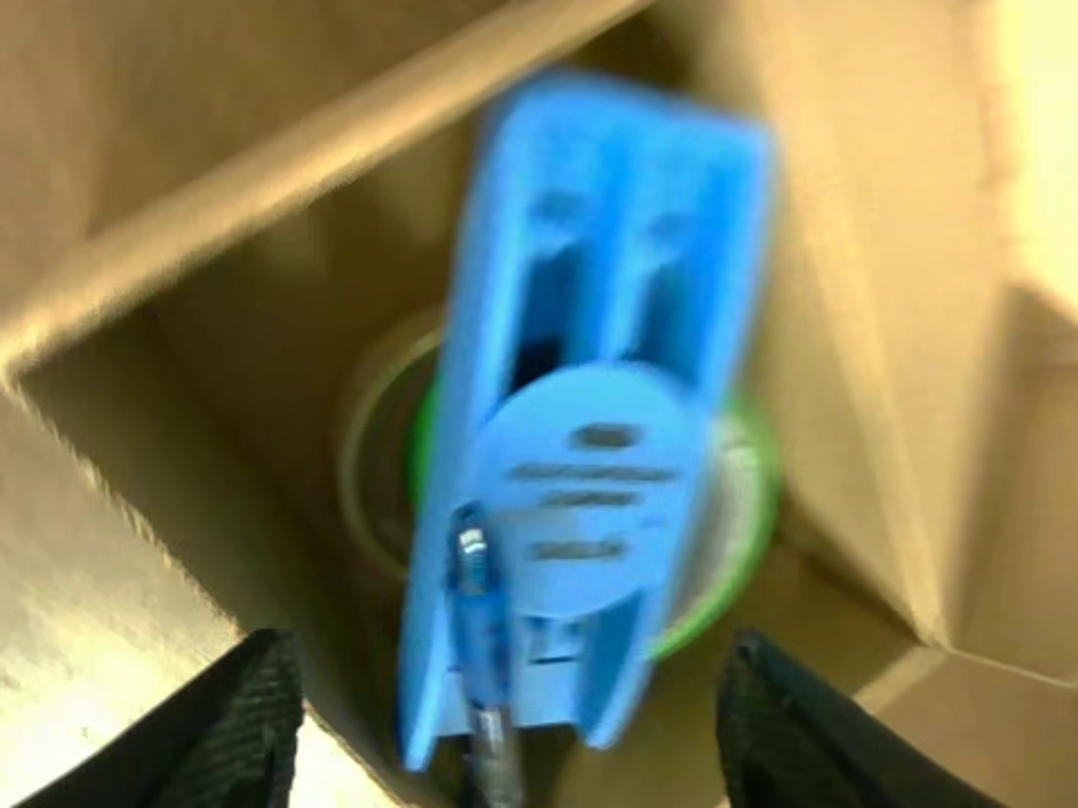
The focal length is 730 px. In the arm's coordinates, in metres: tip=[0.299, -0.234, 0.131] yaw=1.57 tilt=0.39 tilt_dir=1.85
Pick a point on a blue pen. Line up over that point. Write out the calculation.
Blue pen: at (479, 591)
Spot straight below the gripper: (342, 363)
Error right in the picture ≈ 0.010 m
Error up in the picture ≈ -0.020 m
Picture right, in the arm's axes = (cos(yaw), sin(yaw)) = (cos(1.57), sin(1.57)) = (0.001, 1.000)
Picture up, in the arm's axes = (-sin(yaw), cos(yaw)) = (-1.000, 0.001)
Move = error right × picture right + error up × picture up = 0.010 × (0.001, 1.000) + (-0.020) × (-1.000, 0.001) = (0.020, 0.010) m
Goal = tip + move = (0.299, -0.234) + (0.020, 0.010) = (0.319, -0.224) m
Distance to move = √(0.020² + 0.010²) = 0.022 m
Already lined up (within 0.02 m)? 0.022 ≥ 0.02, so no
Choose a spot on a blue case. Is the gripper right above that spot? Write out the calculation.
Blue case: at (618, 198)
Spot straight below the gripper: (342, 363)
Error right in the picture ≈ 0.039 m
Error up in the picture ≈ 0.054 m
Picture right, in the arm's axes = (cos(yaw), sin(yaw)) = (cos(1.57), sin(1.57)) = (0.001, 1.000)
Picture up, in the arm's axes = (-sin(yaw), cos(yaw)) = (-1.000, 0.001)
Move = error right × picture right + error up × picture up = 0.039 × (0.001, 1.000) + 0.054 × (-1.000, 0.001) = (-0.054, 0.039) m
Goal = tip + move = (0.299, -0.234) + (-0.054, 0.039) = (0.245, -0.195) m
Distance to move = √((-0.054)² + 0.039²) = 0.067 m
Lined up (within 0.02 m)? 0.067 ≥ 0.02, so no
